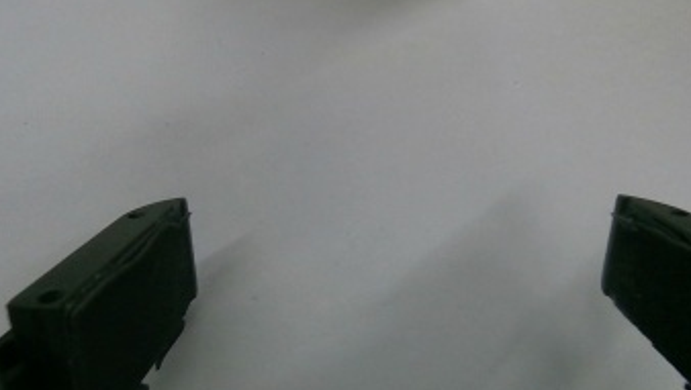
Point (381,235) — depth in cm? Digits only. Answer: 11.8
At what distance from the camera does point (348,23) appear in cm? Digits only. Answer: 15.7
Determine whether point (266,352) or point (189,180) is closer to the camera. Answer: point (266,352)
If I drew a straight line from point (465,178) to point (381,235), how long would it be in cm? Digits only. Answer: 3.1
